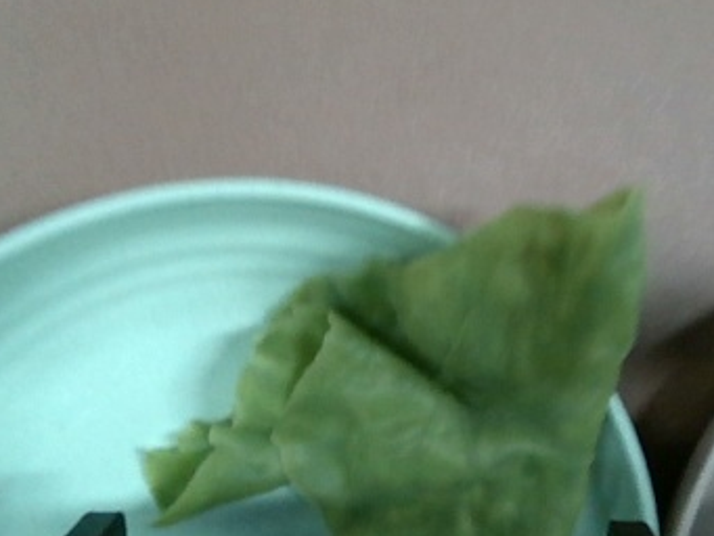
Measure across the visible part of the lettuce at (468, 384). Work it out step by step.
Actual size ≈ 7.9 cm
Endpoints: (275, 311), (600, 434)
Size in pixels = √((600 − 275)² + (434 − 311)²) = 347 px
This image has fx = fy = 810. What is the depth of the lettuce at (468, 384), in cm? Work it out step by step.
Depth = focal length × actual size / size in pixels = 810 × 7.9 / 347 = 18.4 cm
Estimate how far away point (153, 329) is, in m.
0.183
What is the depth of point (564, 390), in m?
0.173
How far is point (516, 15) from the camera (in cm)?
21.4
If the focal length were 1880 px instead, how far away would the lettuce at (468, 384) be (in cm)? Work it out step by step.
Depth = focal length × actual size / size in pixels = 1880 × 7.9 / 347 = 42.8 cm
